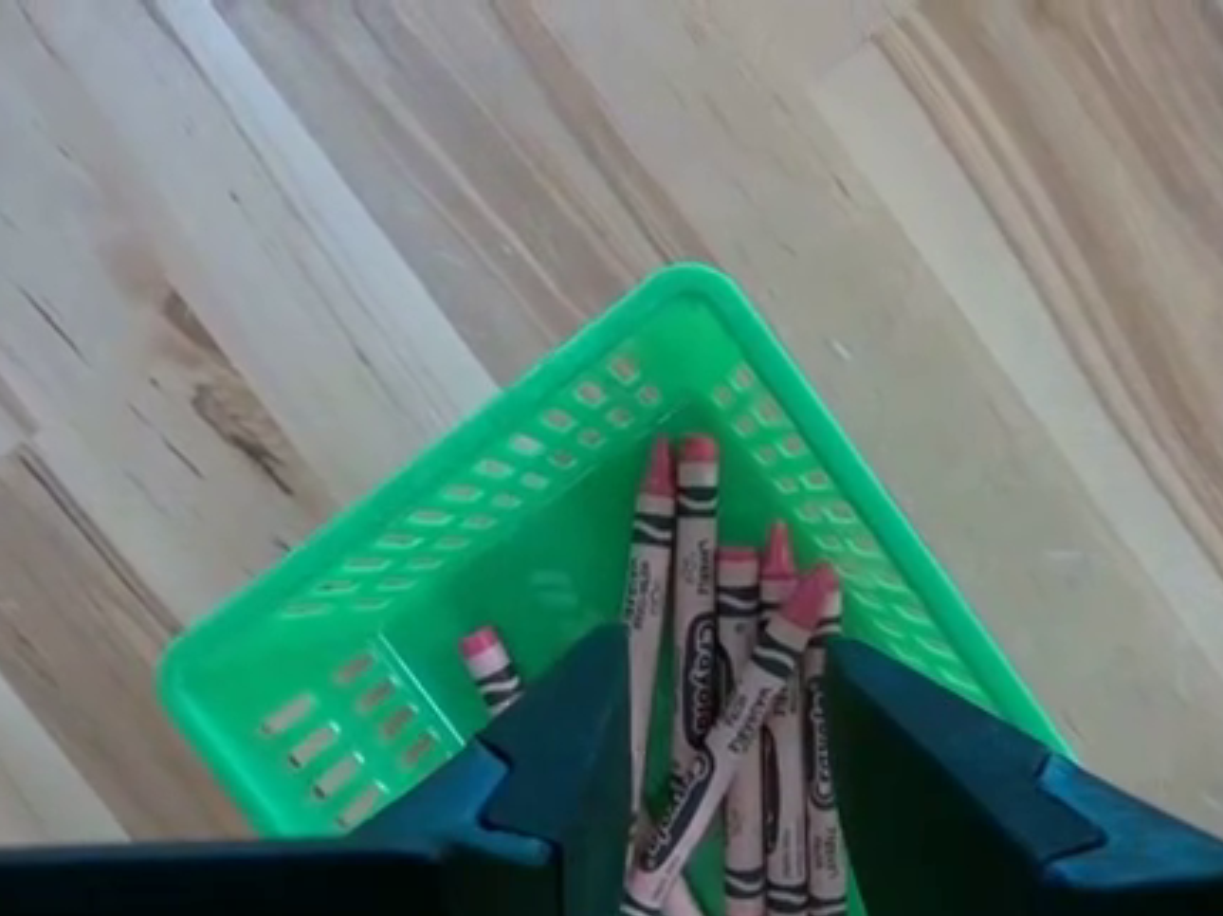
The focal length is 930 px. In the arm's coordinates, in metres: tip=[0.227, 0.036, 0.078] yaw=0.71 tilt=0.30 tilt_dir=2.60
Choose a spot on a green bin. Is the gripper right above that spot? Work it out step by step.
Green bin: at (393, 641)
Going straight down, the gripper lands at: (754, 574)
Offset right in the picture ≈ -0.078 m
Offset up in the picture ≈ -0.016 m
Picture right, in the arm's axes = (cos(yaw), sin(yaw)) = (cos(0.71), sin(0.71)) = (0.758, 0.652)
Picture up, in the arm's axes = (-sin(yaw), cos(yaw)) = (-0.652, 0.758)
Move = offset right × picture right + offset up × picture up = -0.078 × (0.758, 0.652) + (-0.016) × (-0.652, 0.758) = (-0.049, -0.063) m
New position = tip + move = (0.227, 0.036) + (-0.049, -0.063) = (0.178, -0.027) m
Length of the move = √((-0.049)² + (-0.063)²) = 0.080 m
Lined up (within 0.02 m)? 0.080 ≥ 0.02, so no
